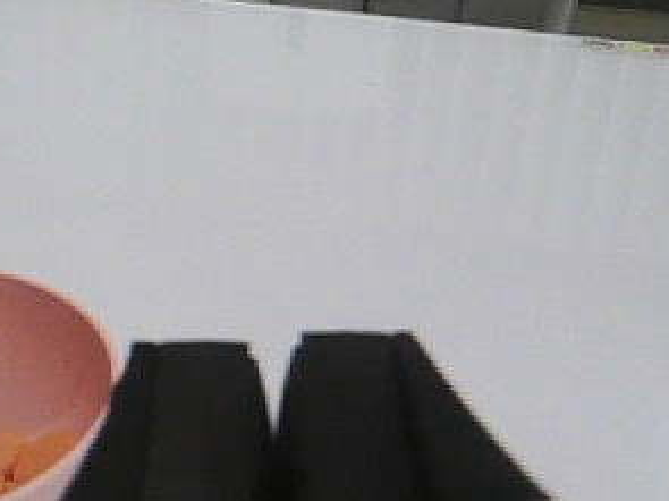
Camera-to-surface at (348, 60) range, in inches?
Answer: Maybe 32 inches.
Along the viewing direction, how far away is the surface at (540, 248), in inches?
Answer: Close to 23 inches.
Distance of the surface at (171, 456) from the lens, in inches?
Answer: It's roughly 4 inches from the lens.
